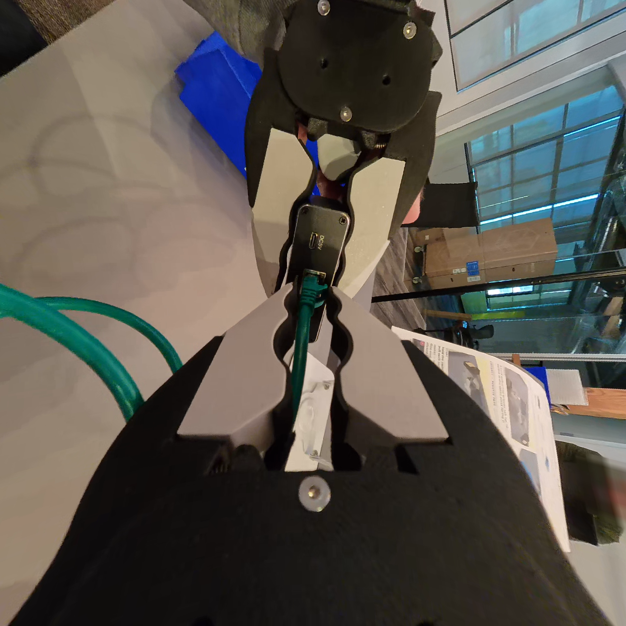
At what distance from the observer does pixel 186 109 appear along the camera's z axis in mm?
363

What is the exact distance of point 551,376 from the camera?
4.474 ft

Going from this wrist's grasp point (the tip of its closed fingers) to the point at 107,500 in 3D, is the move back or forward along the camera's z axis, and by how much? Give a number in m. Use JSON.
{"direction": "back", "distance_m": 0.101}

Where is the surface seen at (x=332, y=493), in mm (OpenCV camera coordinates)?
(4, 34, 50)

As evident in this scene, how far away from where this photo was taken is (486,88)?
394.4 centimetres

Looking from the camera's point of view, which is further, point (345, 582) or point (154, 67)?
point (154, 67)

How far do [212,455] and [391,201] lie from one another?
141mm

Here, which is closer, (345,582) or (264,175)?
(345,582)

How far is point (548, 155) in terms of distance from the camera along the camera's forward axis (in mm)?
4302

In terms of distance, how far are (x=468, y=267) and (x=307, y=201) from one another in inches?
158.06

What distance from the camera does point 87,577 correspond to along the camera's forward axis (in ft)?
0.131

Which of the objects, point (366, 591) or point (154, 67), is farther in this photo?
point (154, 67)

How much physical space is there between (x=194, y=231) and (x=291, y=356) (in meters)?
0.250

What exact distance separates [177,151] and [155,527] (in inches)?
16.62

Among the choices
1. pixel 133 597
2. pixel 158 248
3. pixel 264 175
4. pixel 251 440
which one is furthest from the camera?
pixel 158 248

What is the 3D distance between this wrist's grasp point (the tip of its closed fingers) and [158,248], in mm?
257

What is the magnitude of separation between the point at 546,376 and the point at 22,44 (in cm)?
196.4

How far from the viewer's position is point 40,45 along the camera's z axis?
10.95 inches

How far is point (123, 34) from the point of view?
0.304 m

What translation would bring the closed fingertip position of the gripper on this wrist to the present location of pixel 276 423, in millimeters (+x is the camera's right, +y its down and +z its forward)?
(-10, 45, -82)

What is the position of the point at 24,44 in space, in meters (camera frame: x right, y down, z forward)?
(-0.285, -0.266, 0.260)

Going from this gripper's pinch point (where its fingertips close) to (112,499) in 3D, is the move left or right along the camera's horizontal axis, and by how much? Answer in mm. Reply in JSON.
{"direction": "left", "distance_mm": 40}

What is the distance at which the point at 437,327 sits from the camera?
16.052 feet

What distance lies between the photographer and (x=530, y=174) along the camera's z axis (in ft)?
15.130

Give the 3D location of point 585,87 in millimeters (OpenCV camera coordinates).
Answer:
(3676, -3042, 3549)

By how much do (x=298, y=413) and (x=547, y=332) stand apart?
5317 millimetres

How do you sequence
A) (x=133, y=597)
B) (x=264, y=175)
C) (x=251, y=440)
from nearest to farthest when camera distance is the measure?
1. (x=133, y=597)
2. (x=251, y=440)
3. (x=264, y=175)
